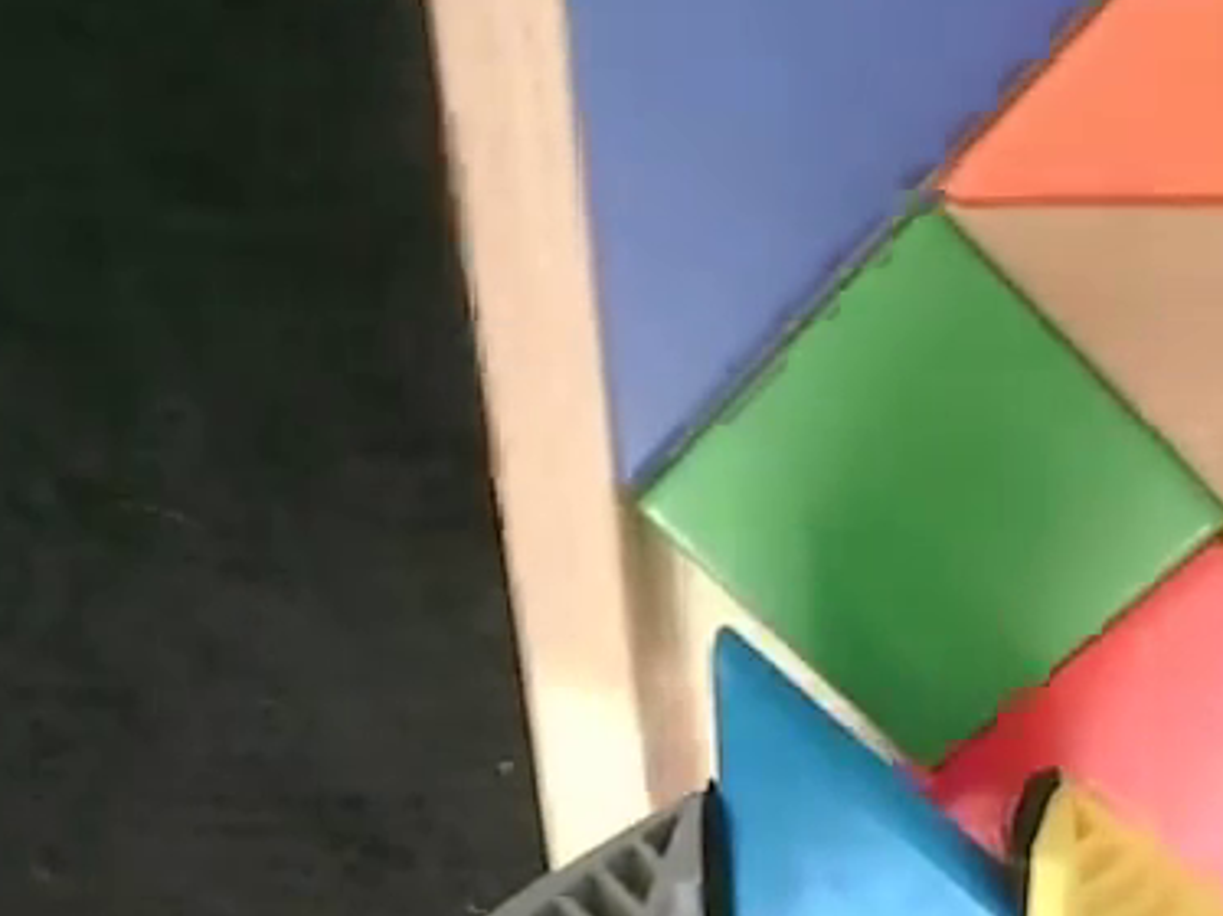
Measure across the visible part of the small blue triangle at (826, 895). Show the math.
Physical span: about 2.4 cm
Opposite edges: (724, 899), (1015, 890)
Apparent span = sqrt((1015 - 724)^2 + (899 - 890)^2) = 291 px
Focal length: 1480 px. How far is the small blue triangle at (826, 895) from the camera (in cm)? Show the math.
Depth = focal length * physical span / apparent span = 1480 * 2.4 / 291 = 12.2 cm
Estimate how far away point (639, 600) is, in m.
0.139
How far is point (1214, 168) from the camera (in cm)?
11.5
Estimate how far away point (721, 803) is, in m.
0.122
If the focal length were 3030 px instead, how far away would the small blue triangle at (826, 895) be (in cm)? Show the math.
Depth = focal length * physical span / apparent span = 3030 * 2.4 / 291 = 25.0 cm
